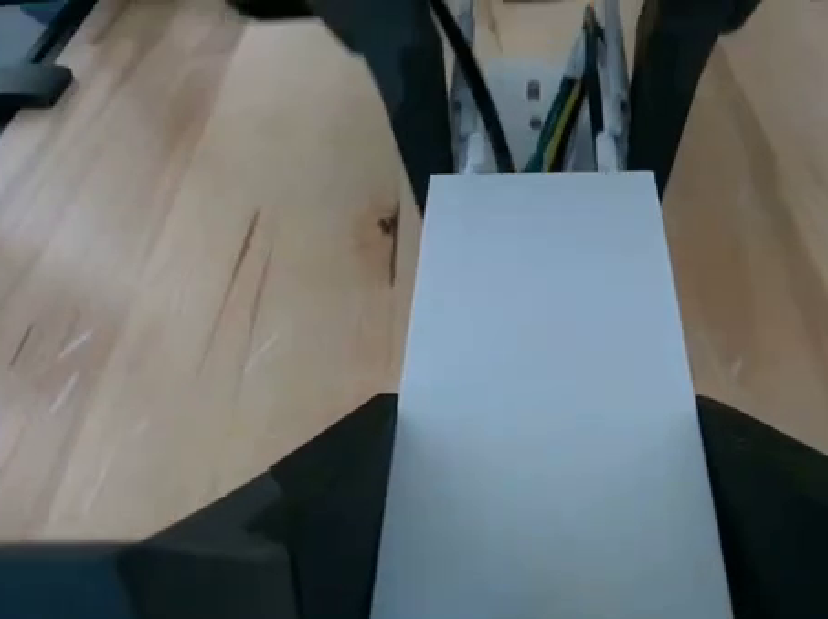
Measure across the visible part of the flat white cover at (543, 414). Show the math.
True span ≈ 4.9 cm
Endpoints: (397, 414), (697, 414)
Span in pixels = 697 − 397 = 300 px
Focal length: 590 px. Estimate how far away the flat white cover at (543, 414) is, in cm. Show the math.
Distance = focal length × true span / span in pixels = 590 × 4.9 / 300 = 9.6 cm
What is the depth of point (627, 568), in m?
0.082
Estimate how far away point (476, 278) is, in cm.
11.4
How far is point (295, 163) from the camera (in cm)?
22.6
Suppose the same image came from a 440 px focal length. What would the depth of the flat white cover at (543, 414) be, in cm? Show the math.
Distance = focal length × true span / span in pixels = 440 × 4.9 / 300 = 7.2 cm
